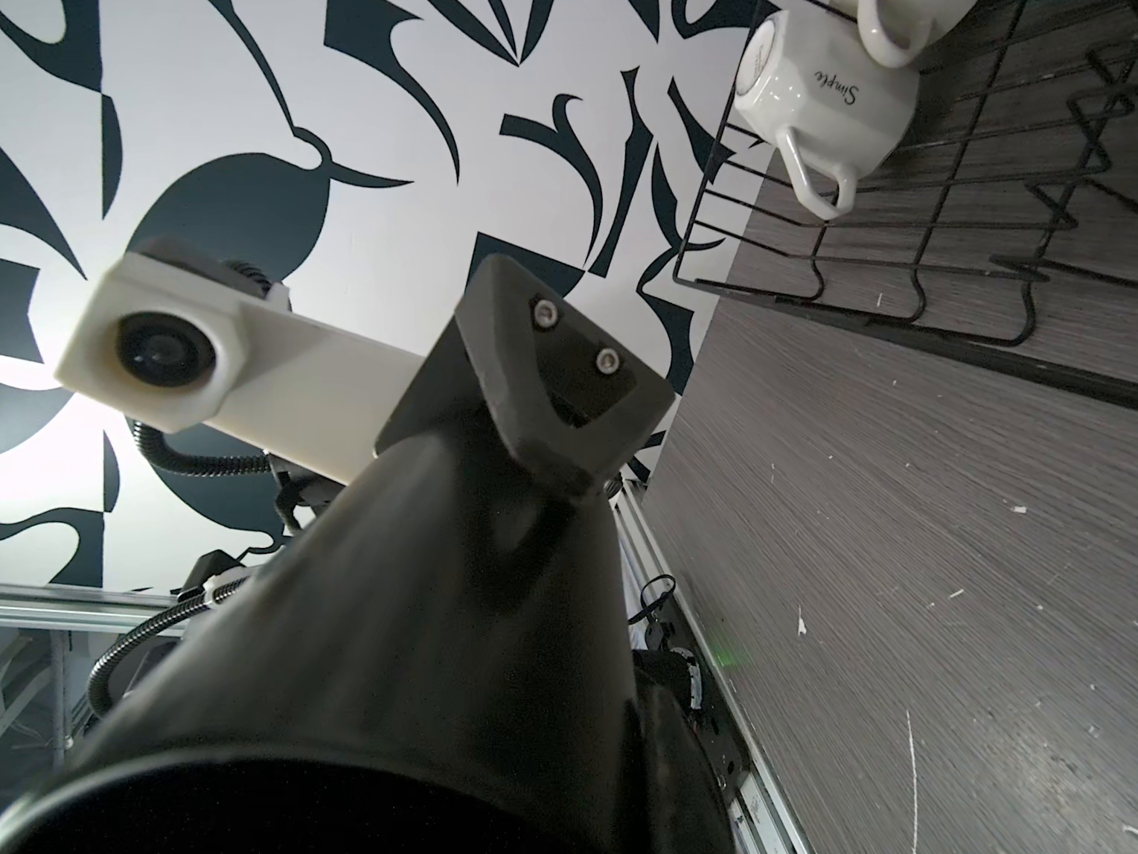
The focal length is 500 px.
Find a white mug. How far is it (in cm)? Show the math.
Position in the image: (821, 100)
Endpoints: (742, 56), (886, 156)
Apparent span = √((886 − 742)² + (156 − 56)²) = 175 px
Physical span ≈ 12.1 cm
Depth = focal length × physical span ÷ apparent span = 500 × 12.1 ÷ 175 = 34.6 cm
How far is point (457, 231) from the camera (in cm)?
55.3
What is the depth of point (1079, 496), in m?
0.245
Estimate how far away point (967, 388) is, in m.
0.305
